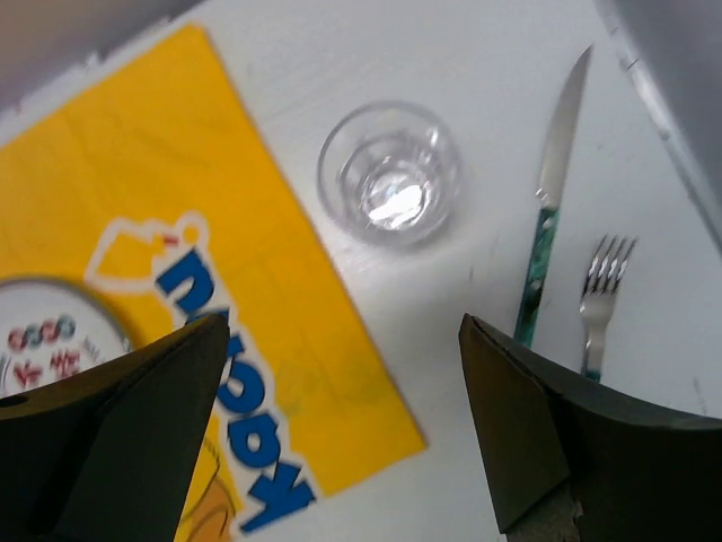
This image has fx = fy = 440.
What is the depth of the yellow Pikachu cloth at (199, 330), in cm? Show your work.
Physical size: about 39.4 cm
Edge pixels: (73, 100), (298, 510)
Apparent size = sqrt((298 - 73)^2 + (510 - 100)^2) = 468 px
Depth = focal length * physical size / apparent size = 440 * 39.4 / 468 = 37.0 cm
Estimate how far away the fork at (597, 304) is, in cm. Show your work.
Physical size: about 2.4 cm
Edge pixels: (581, 300), (613, 309)
Apparent size = sqrt((613 - 581)^2 + (309 - 300)^2) = 33 px
Depth = focal length * physical size / apparent size = 440 * 2.4 / 33 = 32.0 cm
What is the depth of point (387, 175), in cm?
34.2
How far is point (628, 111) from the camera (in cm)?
31.9
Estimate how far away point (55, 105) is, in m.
0.380
